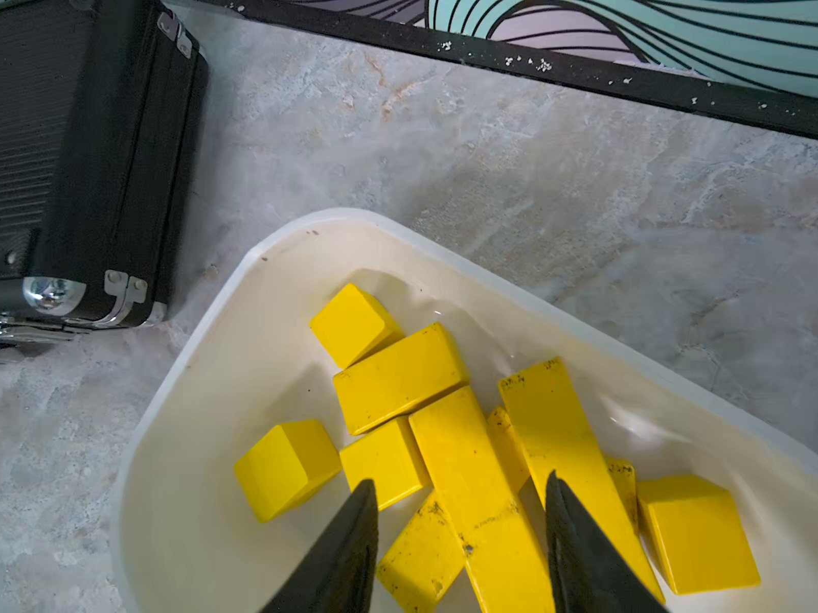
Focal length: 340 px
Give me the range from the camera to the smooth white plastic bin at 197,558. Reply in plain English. It's 14.4 centimetres away.
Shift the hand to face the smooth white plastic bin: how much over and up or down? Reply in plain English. You'd go 10.8 centimetres left and 6.6 centimetres down.
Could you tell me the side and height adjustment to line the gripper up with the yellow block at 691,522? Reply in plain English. 8.7 centimetres right and 3.7 centimetres down.
